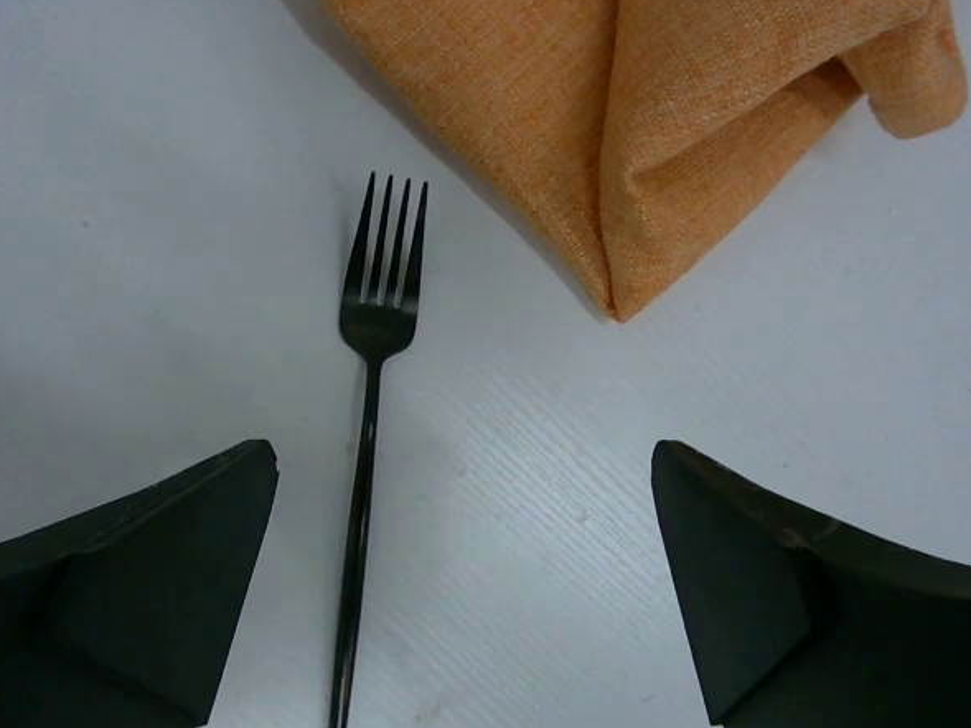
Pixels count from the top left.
Looking at this photo, what's the depth of the folded orange cloth at 658,112 in inches? Format: JSON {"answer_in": 8.1}
Exercise: find the lateral displacement from the fingertips to the black fork at 370,359. Answer in inches. Format: JSON Use signs: + is left. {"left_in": 1.5}
The folded orange cloth at 658,112, left of the hand or right of it? Format: JSON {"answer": "right"}
Along the approach direction, how far must the gripper still advance to reach the black fork at 370,359 in inches? Format: JSON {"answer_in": 2.6}
